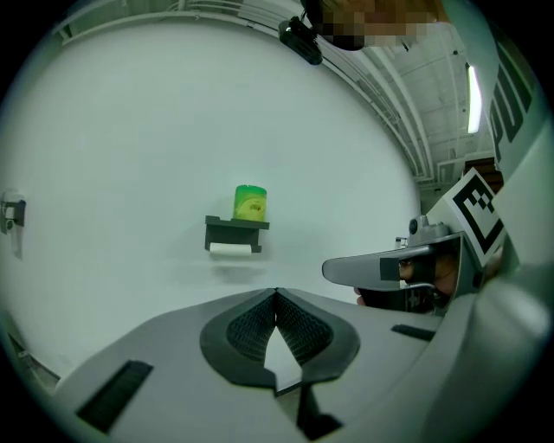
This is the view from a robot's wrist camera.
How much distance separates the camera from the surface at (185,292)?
12.7 in
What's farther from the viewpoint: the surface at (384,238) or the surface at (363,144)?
The surface at (384,238)
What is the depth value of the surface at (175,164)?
12.5 in
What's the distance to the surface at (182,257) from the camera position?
12.9 in
